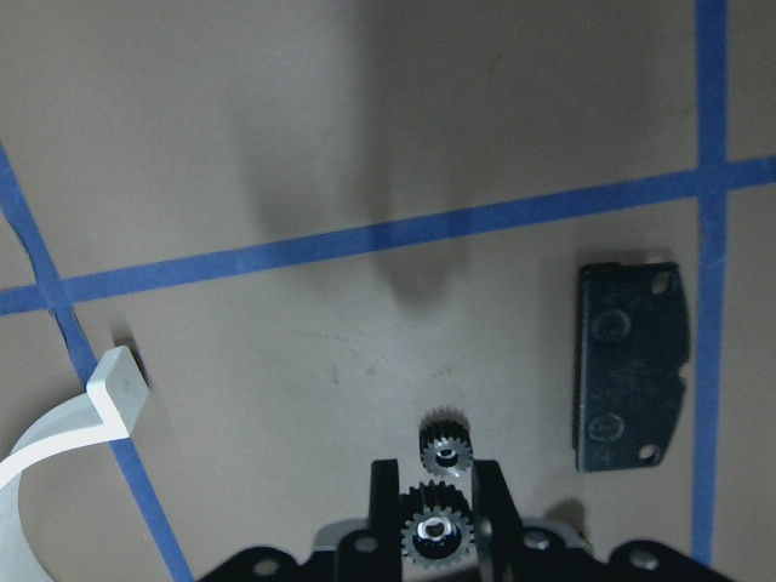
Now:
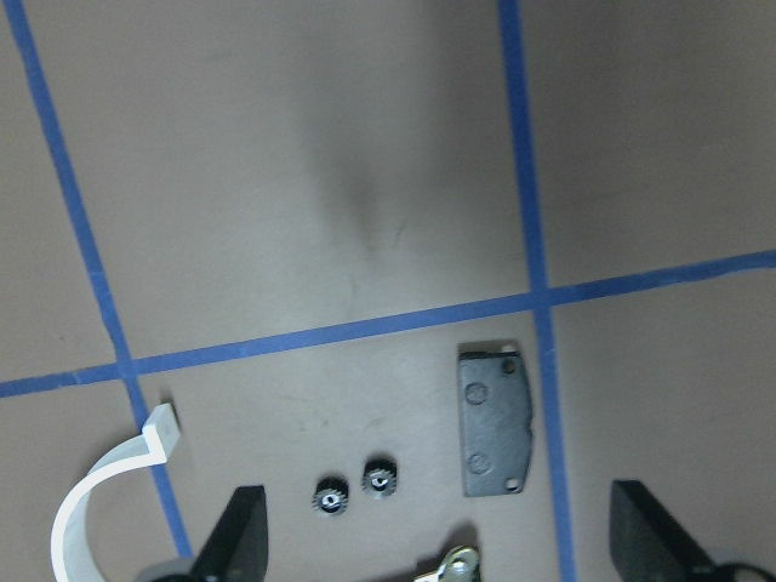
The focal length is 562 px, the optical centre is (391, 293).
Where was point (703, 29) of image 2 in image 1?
out of view
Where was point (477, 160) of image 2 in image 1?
out of view
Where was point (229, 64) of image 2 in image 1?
out of view
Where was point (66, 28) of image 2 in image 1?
out of view
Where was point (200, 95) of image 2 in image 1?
out of view
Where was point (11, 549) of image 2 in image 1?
out of view
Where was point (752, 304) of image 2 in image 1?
out of view
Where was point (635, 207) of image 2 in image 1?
out of view
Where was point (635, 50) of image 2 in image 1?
out of view
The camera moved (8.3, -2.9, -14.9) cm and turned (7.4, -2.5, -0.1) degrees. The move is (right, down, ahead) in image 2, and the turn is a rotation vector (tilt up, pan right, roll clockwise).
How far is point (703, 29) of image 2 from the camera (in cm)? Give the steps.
Match in image 1: out of view, so can't triangulate
Depth by eye ≈ 28.4 cm
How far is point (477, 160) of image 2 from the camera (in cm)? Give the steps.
Match in image 1: out of view, so can't triangulate
Depth by eye ≈ 30.3 cm
